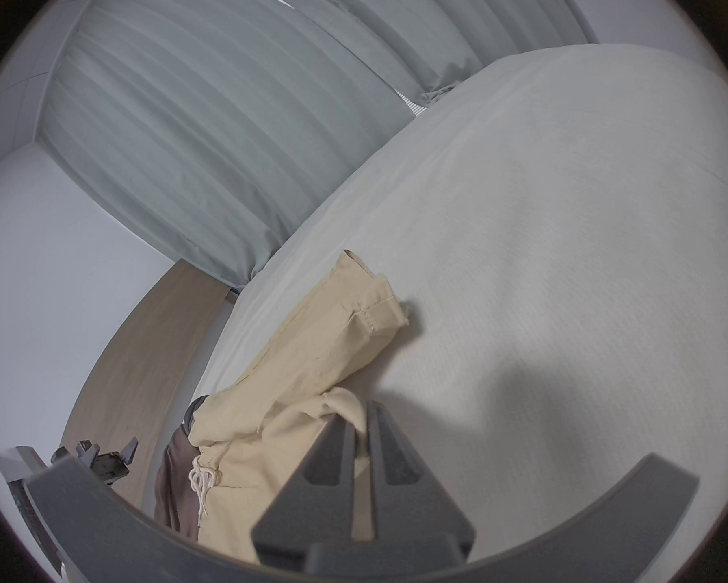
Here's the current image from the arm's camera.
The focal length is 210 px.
viewer distance to the spot at (443, 458) - 8.5 cm
nearest to cam (the spot at (252, 280)|the spot at (219, 441)) - the spot at (219, 441)
less depth (the spot at (300, 302) vs the spot at (542, 297)) - the spot at (542, 297)
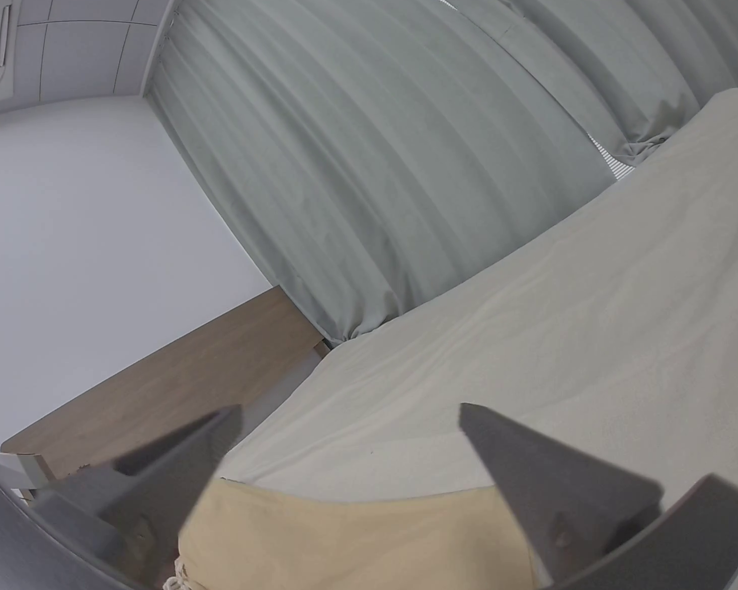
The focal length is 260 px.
viewer distance to the spot at (463, 49) - 59.5 cm
nearest to cam (the spot at (378, 112)|the spot at (268, 177)) - the spot at (378, 112)
less depth (the spot at (484, 346) vs the spot at (315, 86)) - the spot at (484, 346)
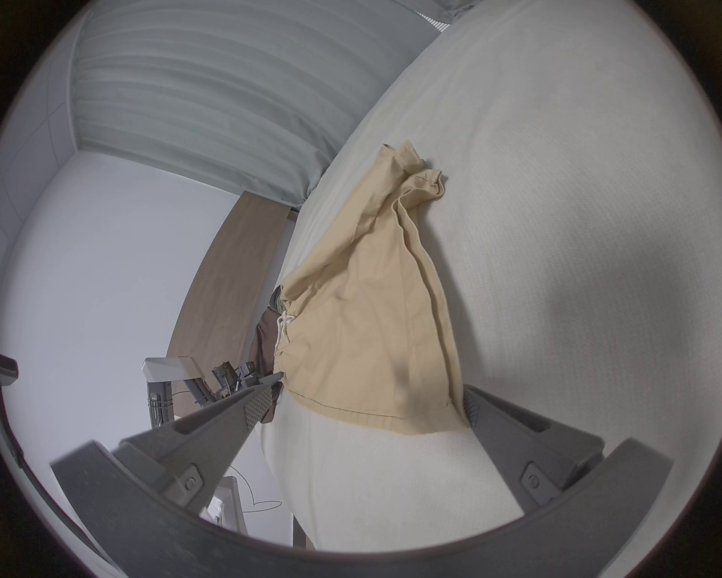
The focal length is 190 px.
viewer distance to the spot at (371, 326) - 20.0 cm
nearest to cam (the spot at (328, 377)|the spot at (282, 304)) - the spot at (328, 377)
less depth (the spot at (290, 233) vs the spot at (468, 449)) - the spot at (468, 449)
